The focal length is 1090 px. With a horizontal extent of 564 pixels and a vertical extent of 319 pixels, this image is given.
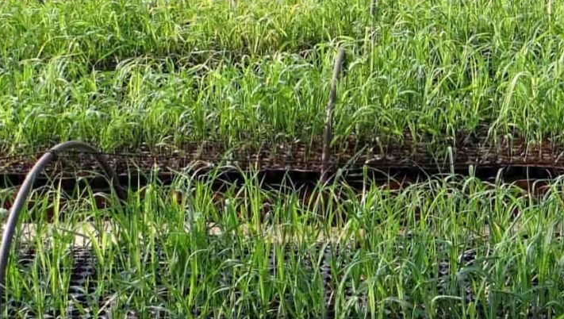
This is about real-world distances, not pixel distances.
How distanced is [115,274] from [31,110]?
3.44 ft

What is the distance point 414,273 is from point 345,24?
2467 millimetres

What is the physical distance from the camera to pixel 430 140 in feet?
11.9

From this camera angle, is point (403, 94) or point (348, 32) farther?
point (348, 32)

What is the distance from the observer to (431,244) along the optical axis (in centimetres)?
253

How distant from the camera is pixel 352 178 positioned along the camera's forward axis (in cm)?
338

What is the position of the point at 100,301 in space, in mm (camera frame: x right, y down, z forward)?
(-424, 331, 2537)

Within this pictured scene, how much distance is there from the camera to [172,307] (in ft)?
7.75

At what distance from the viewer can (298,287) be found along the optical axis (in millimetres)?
2381

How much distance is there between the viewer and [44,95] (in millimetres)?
3591

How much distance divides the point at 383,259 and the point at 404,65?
1.65 meters

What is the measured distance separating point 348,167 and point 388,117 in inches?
10.1

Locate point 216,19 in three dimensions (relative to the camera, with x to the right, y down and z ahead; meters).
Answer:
(-0.28, -0.60, 4.65)

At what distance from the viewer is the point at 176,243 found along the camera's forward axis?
2446mm

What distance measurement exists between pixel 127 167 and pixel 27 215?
2.33 ft

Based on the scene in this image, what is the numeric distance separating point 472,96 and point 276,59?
0.74 metres

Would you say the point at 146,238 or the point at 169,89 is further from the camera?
the point at 169,89

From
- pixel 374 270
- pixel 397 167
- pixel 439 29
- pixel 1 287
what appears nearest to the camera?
pixel 1 287

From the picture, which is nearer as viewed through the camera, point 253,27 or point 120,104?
point 120,104

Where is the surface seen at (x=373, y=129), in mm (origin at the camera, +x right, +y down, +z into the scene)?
(294, -96, 3526)

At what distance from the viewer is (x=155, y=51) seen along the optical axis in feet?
14.7

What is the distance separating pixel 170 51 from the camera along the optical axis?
4491mm

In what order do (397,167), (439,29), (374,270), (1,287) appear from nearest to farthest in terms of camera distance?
(1,287) → (374,270) → (397,167) → (439,29)
